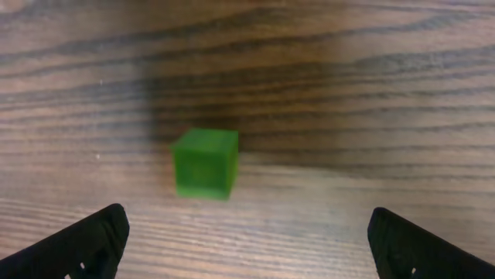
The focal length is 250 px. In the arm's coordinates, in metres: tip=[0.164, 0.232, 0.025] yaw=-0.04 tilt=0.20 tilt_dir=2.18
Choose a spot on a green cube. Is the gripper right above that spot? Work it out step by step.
Green cube: pixel (206, 162)
Spot straight below the gripper: (257, 171)
Error right in the picture ≈ -0.021 m
Error up in the picture ≈ 0.016 m
Picture right, in the arm's axes = (cos(yaw), sin(yaw)) = (cos(-0.04), sin(-0.04)) = (0.999, -0.040)
Picture up, in the arm's axes = (-sin(yaw), cos(yaw)) = (0.040, 0.999)
Move = error right × picture right + error up × picture up = -0.021 × (0.999, -0.040) + 0.016 × (0.040, 0.999) = (-0.020, 0.017) m
New position = tip + move = (0.164, 0.232) + (-0.020, 0.017) = (0.144, 0.249) m
Length of the move = √((-0.020)² + 0.017²) = 0.026 m
Lined up (within 0.02 m)? 0.026 ≥ 0.02, so no
